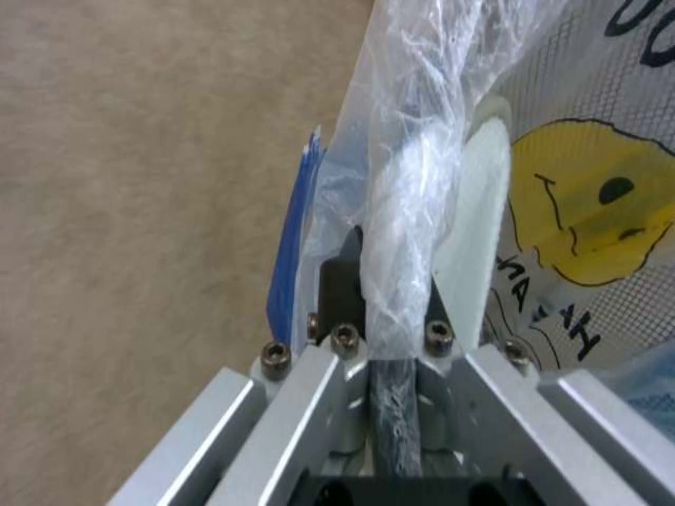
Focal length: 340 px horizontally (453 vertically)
> How far from the camera would you say the spot at <153, 474> is? (Unit: centimeters)
6.5
> distance from the spot at <257, 485> to the spot at <346, 398>? (Unit: centimeters)
3.7
> What depth would a depth sensor at the camera report for the spot at <346, 398>? (Unit: centimeters)
9.5
> Tell me the distance between the camera and the spot at <583, 145>. (Unit: centimeters)
19.2
> Along the viewing direction, how far away is the spot at <257, 485>? (Unit: centimeters)
6.1
